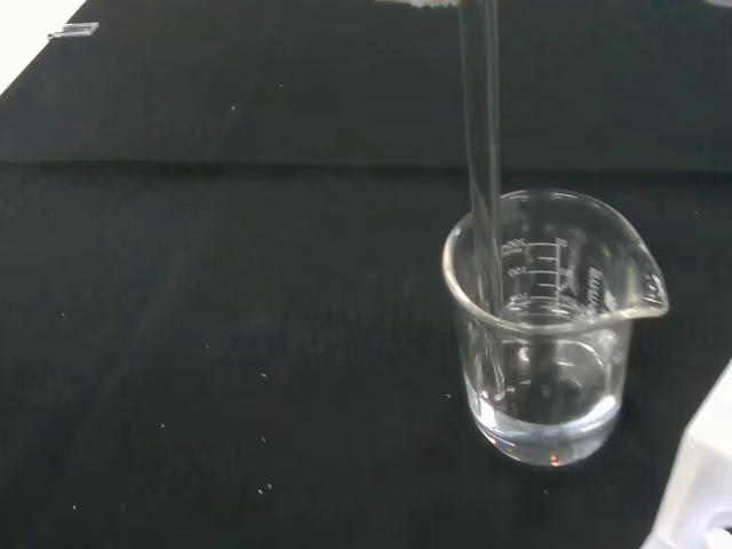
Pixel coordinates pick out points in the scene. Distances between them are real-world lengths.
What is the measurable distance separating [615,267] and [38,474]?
276 millimetres

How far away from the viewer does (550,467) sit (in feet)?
0.958

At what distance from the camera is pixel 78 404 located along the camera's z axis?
358mm

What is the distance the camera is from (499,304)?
0.295 metres

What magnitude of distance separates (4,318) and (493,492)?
0.296m

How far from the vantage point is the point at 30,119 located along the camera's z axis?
55.2cm

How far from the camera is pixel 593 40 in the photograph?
1.615 feet

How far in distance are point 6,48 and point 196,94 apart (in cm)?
23.8

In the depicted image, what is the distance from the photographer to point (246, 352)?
14.21 inches

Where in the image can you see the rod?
(480, 172)

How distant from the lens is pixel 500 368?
0.254 metres

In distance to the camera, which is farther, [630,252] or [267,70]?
[267,70]

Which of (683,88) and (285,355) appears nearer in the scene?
(285,355)

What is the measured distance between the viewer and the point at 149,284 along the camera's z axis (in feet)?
1.336

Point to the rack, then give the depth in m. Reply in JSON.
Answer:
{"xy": [703, 480], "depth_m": 0.214}

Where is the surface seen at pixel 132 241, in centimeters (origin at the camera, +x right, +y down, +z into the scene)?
(-14.7, -2.1, 43.4)

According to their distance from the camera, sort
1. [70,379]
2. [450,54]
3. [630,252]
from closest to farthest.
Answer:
[630,252] → [70,379] → [450,54]

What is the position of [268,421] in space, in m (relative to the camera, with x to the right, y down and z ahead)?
(-0.048, 0.069, 0.332)

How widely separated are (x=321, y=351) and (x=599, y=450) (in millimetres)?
138
